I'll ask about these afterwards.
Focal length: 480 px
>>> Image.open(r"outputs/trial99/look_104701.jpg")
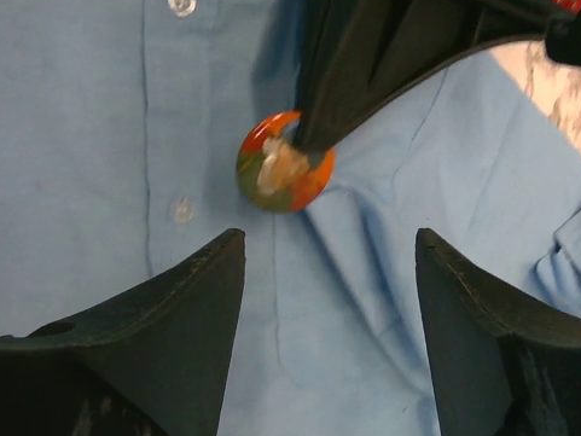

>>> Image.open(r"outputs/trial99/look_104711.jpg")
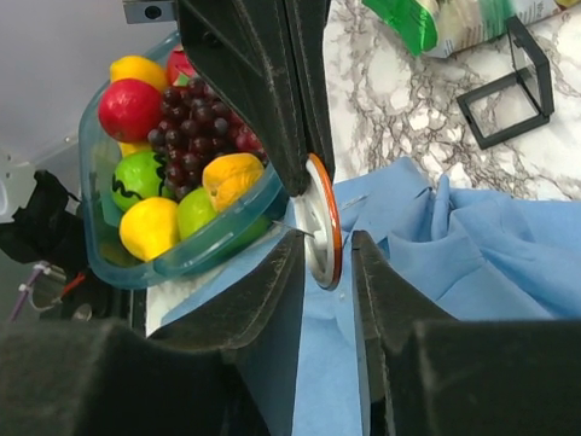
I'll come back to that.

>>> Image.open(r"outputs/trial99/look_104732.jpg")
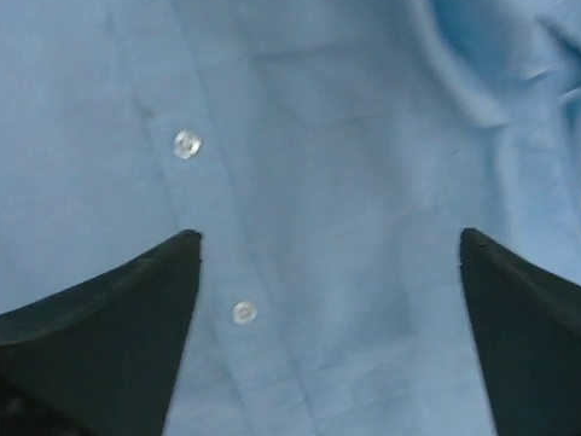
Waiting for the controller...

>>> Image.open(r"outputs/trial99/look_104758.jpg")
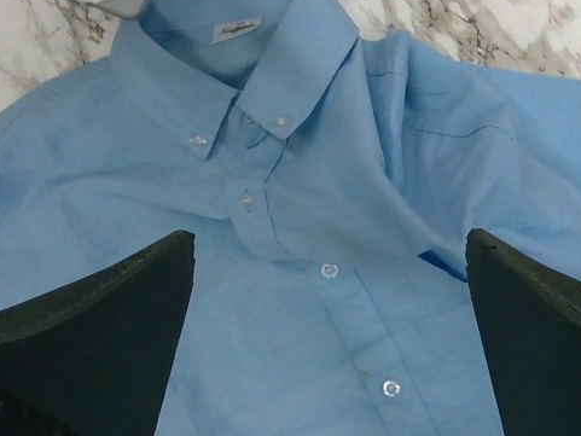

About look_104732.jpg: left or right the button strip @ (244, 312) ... left
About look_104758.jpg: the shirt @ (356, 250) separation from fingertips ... 94mm
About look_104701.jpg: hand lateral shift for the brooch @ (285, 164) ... left 19mm
